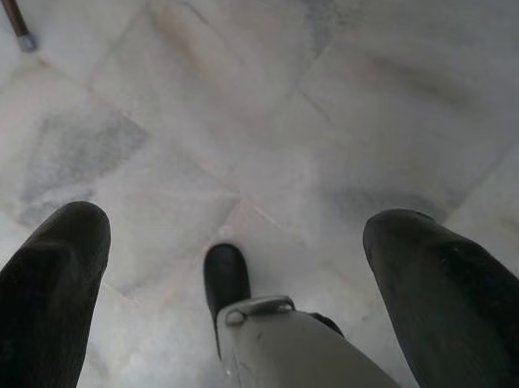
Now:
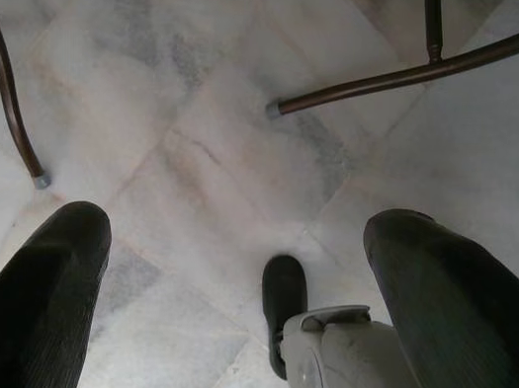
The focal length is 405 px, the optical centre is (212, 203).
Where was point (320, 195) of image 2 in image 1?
[311, 52]
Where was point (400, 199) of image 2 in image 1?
[393, 54]
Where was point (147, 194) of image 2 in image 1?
[135, 56]
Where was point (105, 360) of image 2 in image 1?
hidden
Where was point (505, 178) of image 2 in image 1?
[502, 29]
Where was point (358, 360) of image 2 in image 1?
moved
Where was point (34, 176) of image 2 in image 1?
[19, 36]
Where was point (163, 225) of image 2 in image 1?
[151, 87]
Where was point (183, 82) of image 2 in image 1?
out of view
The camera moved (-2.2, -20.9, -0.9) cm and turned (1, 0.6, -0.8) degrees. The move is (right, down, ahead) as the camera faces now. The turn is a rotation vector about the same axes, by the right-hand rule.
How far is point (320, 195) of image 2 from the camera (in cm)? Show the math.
Match in image 1: (311, 52)
Lens distortion: small
Corrected for the turn = (311, 52) rotated by (-1, -0.6, 0.8) degrees = (308, 62)
Disparity in y = 62 − 195 = -133 px
Pixels from centre = 62 − 203 = -141 px
Depth = (focal length × move down − pixels from centre × move ahead) / disparity = (405 × (-20.9) − (-141) × (-0.9)) / (-133) = (-8464.5 − 126.9) / (-133) = -8591.4 / (-133) = 64.6 cm
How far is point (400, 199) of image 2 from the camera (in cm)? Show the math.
Match in image 1: (393, 54)
Lens distortion: small
Corrected for the turn = (393, 54) rotated by (-1, -0.6, 0.8) degrees = (389, 65)
Disparity in y = 65 − 199 = -134 px
Pixels from centre = 65 − 203 = -138 px
Depth = (focal length × move down − pixels from centre × move ahead) / disparity = (405 × (-20.9) − (-138) × (-0.9)) / (-134) = (-8464.5 − 124.2) / (-134) = -8588.7 / (-134) = 64.1 cm
